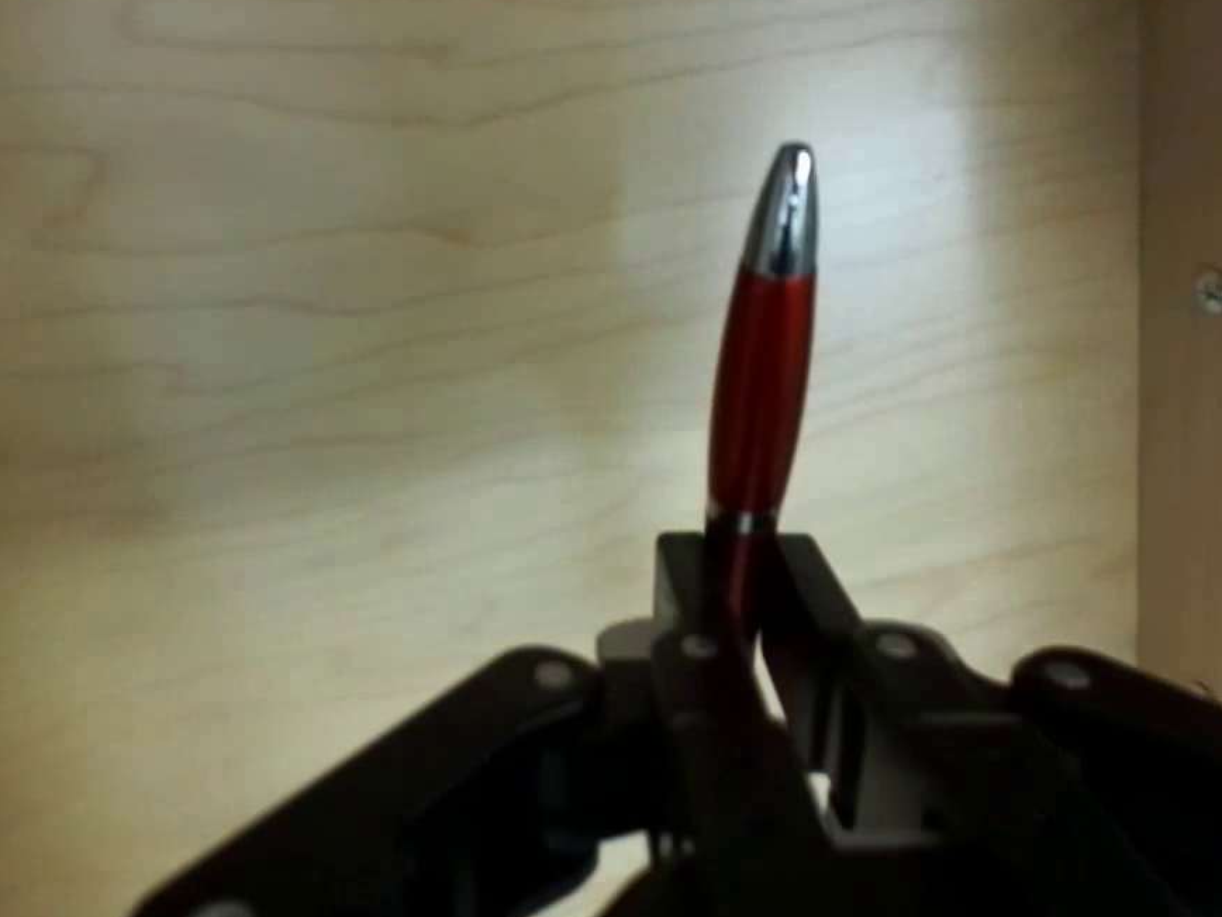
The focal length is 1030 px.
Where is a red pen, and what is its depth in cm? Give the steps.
Location: (766, 348)
Endpoints: (716, 386), (804, 398)
Size in pixels = sqrt((804 - 716)^2 + (398 - 386)^2) = 89 px
Real size: about 1.3 cm
Distance = focal length * real size / size in pixels = 1030 * 1.3 / 89 = 15.0 cm
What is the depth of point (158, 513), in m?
0.229
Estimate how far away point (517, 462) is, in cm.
23.6
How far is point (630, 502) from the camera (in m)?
0.243
